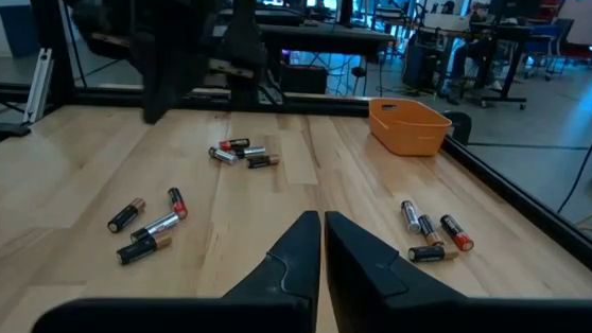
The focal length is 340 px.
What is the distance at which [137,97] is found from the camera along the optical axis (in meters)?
0.697

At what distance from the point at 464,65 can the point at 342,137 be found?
463.6cm

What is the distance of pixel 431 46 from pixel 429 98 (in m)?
0.847

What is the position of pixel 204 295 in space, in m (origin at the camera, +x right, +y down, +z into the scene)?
(-0.076, 0.106, 0.280)

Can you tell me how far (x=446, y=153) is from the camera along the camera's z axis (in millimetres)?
611

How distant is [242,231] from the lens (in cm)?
36.0

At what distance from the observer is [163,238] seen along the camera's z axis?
0.324m

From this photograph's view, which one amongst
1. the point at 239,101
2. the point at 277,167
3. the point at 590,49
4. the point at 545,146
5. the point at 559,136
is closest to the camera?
the point at 277,167

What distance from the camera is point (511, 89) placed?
5.002 m

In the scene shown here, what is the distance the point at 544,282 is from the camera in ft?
1.088

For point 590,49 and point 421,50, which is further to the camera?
point 590,49

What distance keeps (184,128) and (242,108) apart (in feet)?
0.509

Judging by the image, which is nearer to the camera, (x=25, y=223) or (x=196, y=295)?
(x=196, y=295)

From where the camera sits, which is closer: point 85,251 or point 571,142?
point 85,251

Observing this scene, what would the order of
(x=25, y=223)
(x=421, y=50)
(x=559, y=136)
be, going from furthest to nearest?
(x=421, y=50) > (x=559, y=136) > (x=25, y=223)

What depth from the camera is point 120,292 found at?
10.77 inches

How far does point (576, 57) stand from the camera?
522.4 cm

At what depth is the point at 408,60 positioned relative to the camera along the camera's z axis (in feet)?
15.595

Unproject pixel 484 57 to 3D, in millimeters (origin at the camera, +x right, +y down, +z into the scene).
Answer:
(2301, -1331, 4268)

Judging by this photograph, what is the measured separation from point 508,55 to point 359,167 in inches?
190.34

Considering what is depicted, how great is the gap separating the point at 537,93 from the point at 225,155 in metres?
5.845

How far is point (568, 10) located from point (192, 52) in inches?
251.01

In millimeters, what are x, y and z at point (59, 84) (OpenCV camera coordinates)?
(-462, -160, 653)
